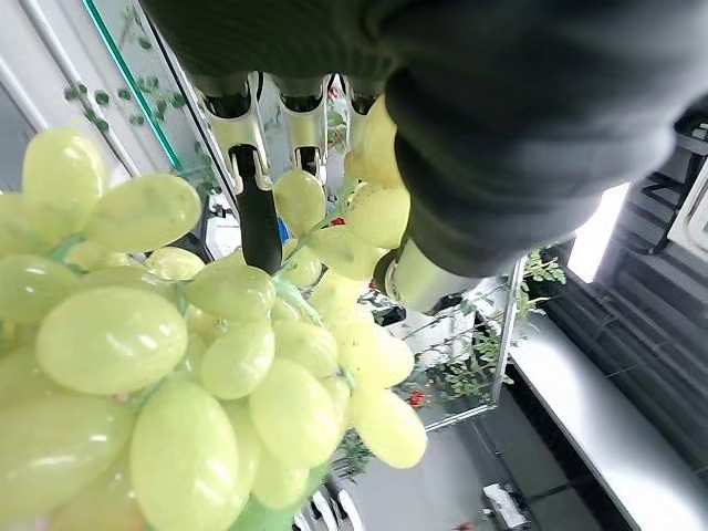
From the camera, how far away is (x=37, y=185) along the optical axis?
0.105 metres

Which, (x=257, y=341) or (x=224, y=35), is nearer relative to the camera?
(x=224, y=35)

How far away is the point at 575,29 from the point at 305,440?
0.102m

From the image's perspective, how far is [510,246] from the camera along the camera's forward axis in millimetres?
72

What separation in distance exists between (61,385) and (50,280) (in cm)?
3.0

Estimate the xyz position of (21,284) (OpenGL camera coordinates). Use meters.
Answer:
(-0.090, 0.000, -0.092)

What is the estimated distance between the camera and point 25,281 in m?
0.092

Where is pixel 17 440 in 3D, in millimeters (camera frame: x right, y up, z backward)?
(-76, -34, -76)

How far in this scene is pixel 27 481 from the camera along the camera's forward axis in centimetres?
7.5

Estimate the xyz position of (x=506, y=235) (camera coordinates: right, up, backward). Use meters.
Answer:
(0.029, 0.010, -0.069)

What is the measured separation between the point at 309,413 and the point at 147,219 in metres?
0.083

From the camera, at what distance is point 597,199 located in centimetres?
6.7

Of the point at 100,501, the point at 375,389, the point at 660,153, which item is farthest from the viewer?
the point at 375,389

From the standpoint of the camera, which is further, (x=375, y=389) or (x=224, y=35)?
(x=375, y=389)

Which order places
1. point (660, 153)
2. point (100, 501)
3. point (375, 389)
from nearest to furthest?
1. point (660, 153)
2. point (100, 501)
3. point (375, 389)

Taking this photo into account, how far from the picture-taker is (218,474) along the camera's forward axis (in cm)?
8.9

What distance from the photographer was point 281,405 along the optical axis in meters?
0.098

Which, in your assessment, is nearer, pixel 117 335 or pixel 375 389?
pixel 117 335

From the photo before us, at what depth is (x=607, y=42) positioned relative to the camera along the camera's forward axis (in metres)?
0.043

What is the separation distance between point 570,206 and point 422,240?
0.102ft

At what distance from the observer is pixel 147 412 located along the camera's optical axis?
0.301ft

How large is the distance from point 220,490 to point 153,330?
0.147 feet

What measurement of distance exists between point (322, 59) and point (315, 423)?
90mm
